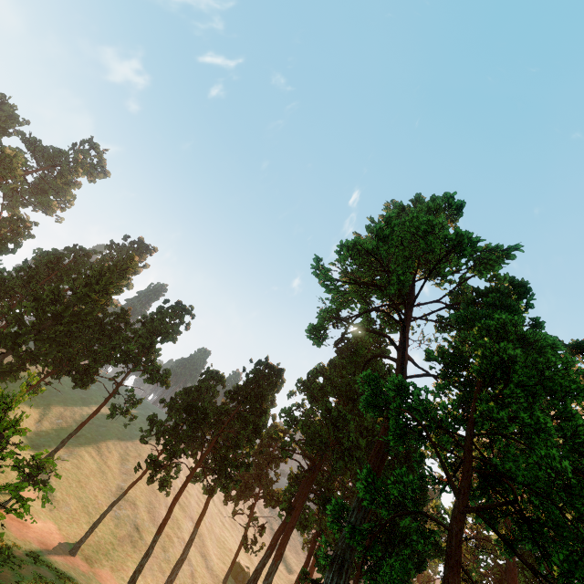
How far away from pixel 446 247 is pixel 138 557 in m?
52.2

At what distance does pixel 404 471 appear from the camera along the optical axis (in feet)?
43.6

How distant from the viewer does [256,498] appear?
40.4 meters

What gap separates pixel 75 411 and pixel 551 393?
83601mm

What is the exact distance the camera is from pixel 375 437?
30078 millimetres

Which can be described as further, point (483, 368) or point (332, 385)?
point (332, 385)

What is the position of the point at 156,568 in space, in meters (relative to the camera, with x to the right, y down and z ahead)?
(-17.97, 36.72, 38.72)

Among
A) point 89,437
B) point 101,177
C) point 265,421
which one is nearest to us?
point 265,421

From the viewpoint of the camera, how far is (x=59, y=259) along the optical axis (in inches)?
1935

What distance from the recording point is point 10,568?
21062 millimetres

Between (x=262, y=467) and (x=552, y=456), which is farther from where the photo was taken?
(x=262, y=467)

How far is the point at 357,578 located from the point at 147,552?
15.9 m

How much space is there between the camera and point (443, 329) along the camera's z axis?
29.3m

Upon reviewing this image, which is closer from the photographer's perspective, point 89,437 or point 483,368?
point 483,368

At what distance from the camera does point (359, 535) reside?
42.5 feet

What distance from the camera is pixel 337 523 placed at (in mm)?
12906

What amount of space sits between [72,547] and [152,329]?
26821mm

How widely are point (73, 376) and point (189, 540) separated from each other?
84.1ft

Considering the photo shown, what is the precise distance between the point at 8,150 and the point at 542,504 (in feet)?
268

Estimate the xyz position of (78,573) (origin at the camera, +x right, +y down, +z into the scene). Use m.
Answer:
(-19.80, 26.17, 27.14)

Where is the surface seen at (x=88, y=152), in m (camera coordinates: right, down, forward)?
(-49.76, -33.96, 71.25)

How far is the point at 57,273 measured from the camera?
47.6m

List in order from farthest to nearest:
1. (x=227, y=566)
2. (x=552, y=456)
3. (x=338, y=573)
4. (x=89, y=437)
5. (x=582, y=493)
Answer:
(x=89, y=437) → (x=227, y=566) → (x=338, y=573) → (x=582, y=493) → (x=552, y=456)
